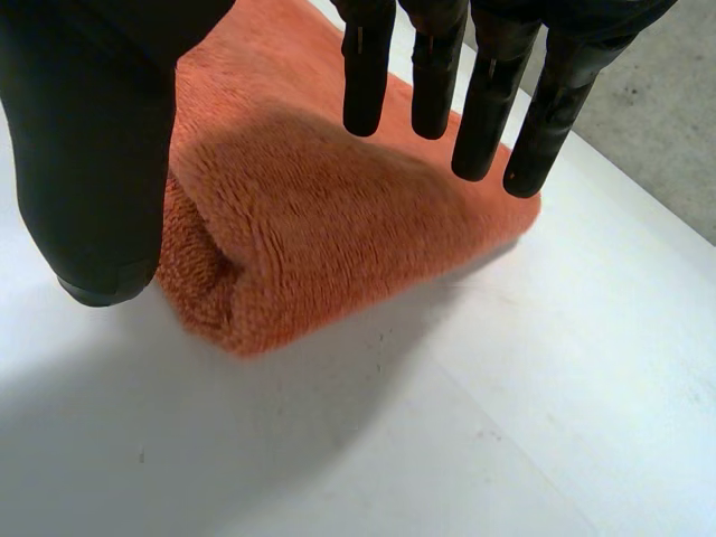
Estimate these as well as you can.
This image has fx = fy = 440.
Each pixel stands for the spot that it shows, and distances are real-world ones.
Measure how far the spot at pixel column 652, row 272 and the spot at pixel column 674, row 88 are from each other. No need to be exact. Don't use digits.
Thirty-one centimetres

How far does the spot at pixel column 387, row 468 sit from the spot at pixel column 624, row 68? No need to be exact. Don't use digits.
Sixty-one centimetres

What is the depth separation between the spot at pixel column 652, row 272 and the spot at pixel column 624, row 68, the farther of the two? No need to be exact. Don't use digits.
Nineteen centimetres

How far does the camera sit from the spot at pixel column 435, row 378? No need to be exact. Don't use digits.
Sixteen centimetres

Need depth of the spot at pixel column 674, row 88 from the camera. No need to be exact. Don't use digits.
Fifty-two centimetres

